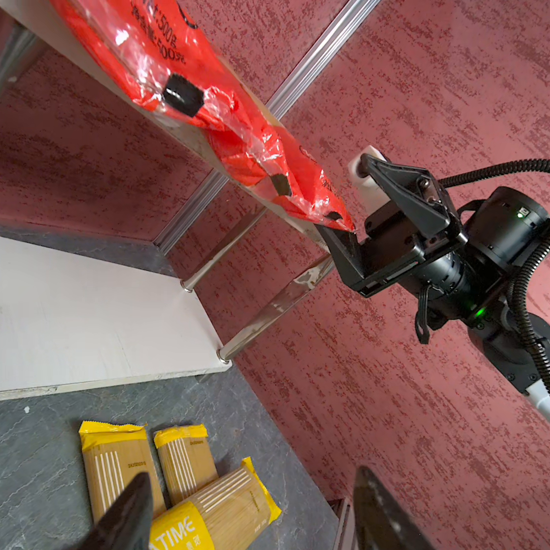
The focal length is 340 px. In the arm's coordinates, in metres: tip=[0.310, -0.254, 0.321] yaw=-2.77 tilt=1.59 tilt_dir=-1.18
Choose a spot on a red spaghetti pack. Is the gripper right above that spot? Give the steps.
Red spaghetti pack: pixel (142, 38)
Going straight down, the gripper lands: below the picture
Gap right in the picture ≈ -0.105 m
Gap up in the picture ≈ 0.082 m
Picture right, in the arm's axes = (cos(yaw), sin(yaw)) = (cos(-2.77), sin(-2.77)) = (-0.932, -0.363)
Picture up, in the arm's axes = (-sin(yaw), cos(yaw)) = (0.363, -0.932)
Move = gap right * picture right + gap up * picture up = -0.105 * (-0.932, -0.363) + 0.082 * (0.363, -0.932) = (0.128, -0.038) m
New position = tip + move = (0.310, -0.254) + (0.128, -0.038) = (0.438, -0.292) m
Length of the move = sqrt(0.128^2 + (-0.038)^2) = 0.134 m
Lined up (within 0.02 m)? 0.134 >= 0.02, so no
